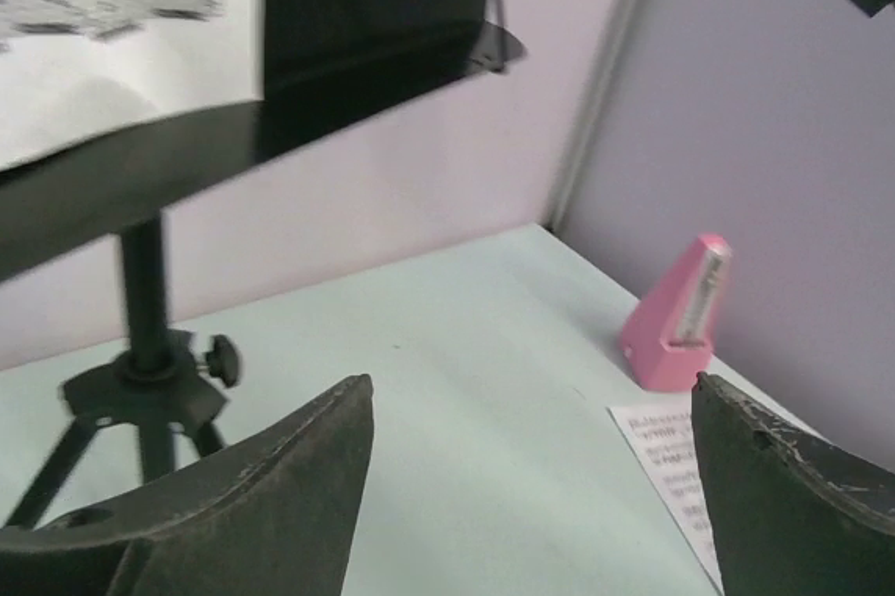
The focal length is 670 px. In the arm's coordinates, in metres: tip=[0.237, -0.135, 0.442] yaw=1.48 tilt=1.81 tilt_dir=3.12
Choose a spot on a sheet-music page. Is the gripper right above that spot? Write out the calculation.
Sheet-music page: pixel (77, 30)
Going straight down, the gripper lands: below the image
Offset right in the image ≈ -0.118 m
Offset up in the image ≈ 0.050 m
Image right, in the arm's axes = (cos(yaw), sin(yaw)) = (cos(1.48), sin(1.48)) = (0.091, 0.996)
Image up, in the arm's axes = (-sin(yaw), cos(yaw)) = (-0.996, 0.091)
Move = offset right × image right + offset up × image up = -0.118 × (0.091, 0.996) + 0.050 × (-0.996, 0.091) = (-0.061, -0.113) m
Goal = tip + move = (0.237, -0.135) + (-0.061, -0.113) = (0.176, -0.248) m
Length of the move = √((-0.061)² + (-0.113)²) = 0.128 m
Lined up (within 0.02 m)? 0.128 ≥ 0.02, so no
